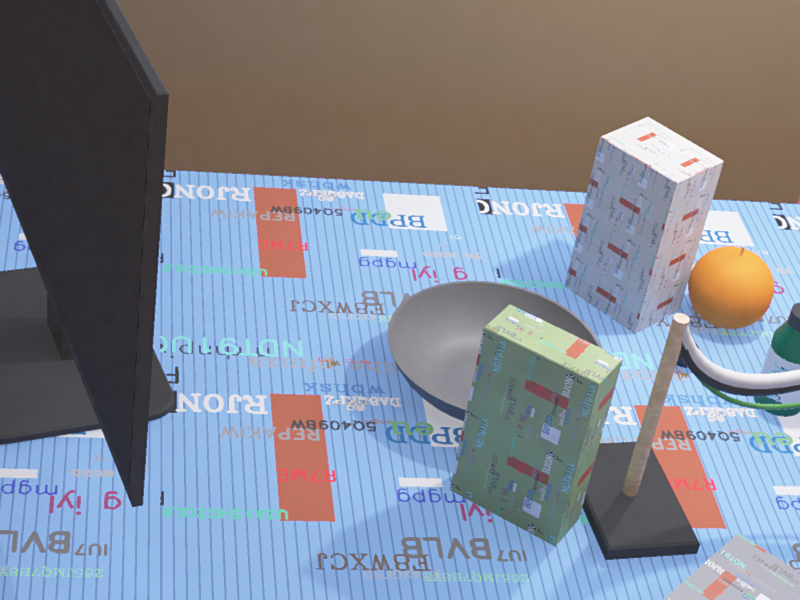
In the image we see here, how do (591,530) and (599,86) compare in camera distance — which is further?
(599,86)

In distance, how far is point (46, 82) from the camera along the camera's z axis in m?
1.252

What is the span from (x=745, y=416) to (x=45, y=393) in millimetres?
609

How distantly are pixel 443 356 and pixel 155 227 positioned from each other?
0.487 meters

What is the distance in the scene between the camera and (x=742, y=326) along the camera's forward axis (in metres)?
1.551

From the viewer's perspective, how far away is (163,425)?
1.353 metres

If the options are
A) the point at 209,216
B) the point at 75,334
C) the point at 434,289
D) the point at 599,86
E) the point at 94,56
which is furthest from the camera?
the point at 599,86

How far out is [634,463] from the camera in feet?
4.331

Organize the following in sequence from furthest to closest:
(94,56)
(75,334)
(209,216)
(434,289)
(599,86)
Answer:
(599,86)
(209,216)
(434,289)
(75,334)
(94,56)

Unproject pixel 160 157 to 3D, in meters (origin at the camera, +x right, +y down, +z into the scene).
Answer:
(-0.145, -0.086, 1.003)

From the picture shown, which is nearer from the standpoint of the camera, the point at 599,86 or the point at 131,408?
the point at 131,408

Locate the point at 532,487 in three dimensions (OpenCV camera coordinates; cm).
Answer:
(10.3, 14.6, 128.5)

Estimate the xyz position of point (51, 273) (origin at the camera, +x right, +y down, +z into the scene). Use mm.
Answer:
(-280, -21, 1328)

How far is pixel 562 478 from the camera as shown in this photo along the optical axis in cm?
126.4

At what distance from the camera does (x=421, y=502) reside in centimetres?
132.2

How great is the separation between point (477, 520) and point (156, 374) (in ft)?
0.979

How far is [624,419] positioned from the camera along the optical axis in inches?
56.76

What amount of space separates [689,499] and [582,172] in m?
0.598

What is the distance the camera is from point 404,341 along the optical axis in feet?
4.738

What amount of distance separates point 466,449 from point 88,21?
0.449 metres

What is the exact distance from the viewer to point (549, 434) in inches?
49.26

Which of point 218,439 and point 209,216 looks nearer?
point 218,439

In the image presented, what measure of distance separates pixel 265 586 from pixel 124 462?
14.6 centimetres
